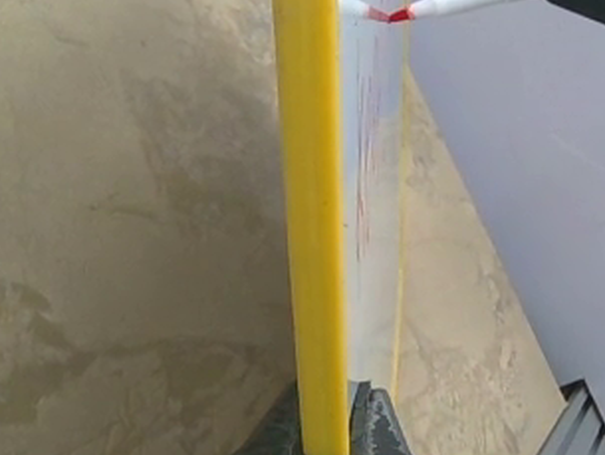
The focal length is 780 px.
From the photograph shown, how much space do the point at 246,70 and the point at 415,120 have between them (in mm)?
239

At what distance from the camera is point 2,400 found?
242 mm

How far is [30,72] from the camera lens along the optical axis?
31.6 centimetres

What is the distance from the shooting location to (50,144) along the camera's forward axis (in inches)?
12.10

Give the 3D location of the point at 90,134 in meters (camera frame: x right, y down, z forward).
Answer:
(-0.085, -0.037, 0.327)

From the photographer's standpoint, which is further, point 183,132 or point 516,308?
point 516,308

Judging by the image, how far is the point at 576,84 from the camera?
664 mm

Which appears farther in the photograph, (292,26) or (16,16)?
(16,16)

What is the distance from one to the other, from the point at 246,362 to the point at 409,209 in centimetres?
25.6

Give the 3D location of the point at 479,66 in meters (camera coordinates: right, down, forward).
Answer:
(0.162, -0.146, 0.703)

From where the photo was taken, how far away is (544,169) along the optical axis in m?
0.69

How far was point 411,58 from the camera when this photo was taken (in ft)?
2.42

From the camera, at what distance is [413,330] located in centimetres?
48.5

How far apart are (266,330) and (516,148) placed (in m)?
0.41

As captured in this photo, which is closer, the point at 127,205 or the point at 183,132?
the point at 127,205

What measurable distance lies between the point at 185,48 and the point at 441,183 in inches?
11.44

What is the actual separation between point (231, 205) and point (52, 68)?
0.10 m

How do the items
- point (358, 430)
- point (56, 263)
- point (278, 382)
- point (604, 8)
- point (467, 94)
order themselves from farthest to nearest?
point (467, 94)
point (278, 382)
point (56, 263)
point (604, 8)
point (358, 430)

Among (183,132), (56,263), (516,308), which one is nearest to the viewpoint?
(56,263)

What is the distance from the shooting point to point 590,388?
0.70m

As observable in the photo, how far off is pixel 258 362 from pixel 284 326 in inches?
1.25

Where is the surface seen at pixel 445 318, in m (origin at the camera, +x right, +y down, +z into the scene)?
(0.100, 0.063, 0.528)

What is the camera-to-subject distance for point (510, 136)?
2.292 feet
